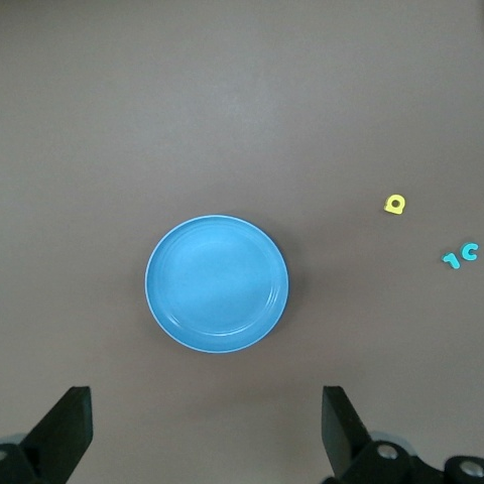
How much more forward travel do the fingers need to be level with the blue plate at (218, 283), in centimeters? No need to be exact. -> 39 cm
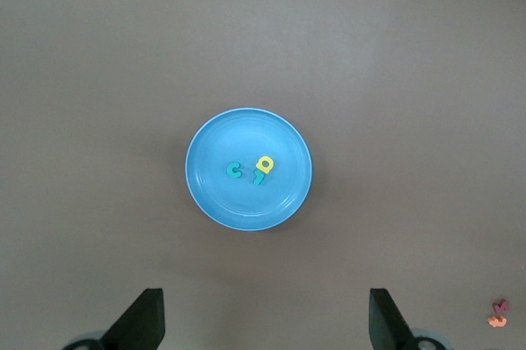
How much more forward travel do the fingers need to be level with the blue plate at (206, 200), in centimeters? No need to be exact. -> 40 cm
